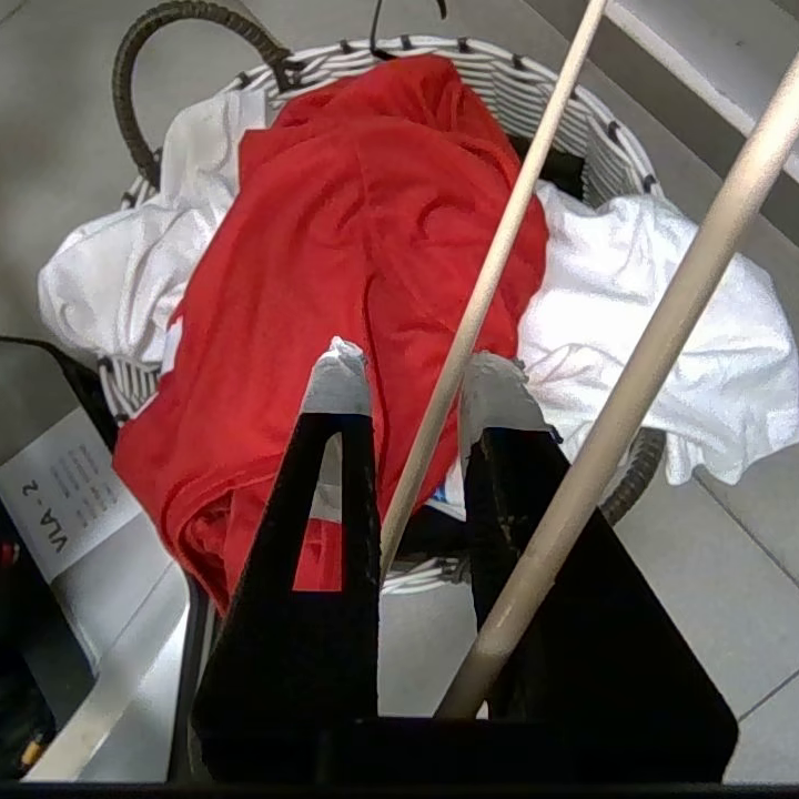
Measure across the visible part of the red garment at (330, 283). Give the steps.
Real span ≈ 37.2 cm
Opposite edges: (205, 586), (425, 55)
Span in pixels = √((425 - 205)² + (586 - 55)²) = 575 px
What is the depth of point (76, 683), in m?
0.566
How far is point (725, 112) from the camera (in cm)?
71.7
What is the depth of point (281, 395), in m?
0.420
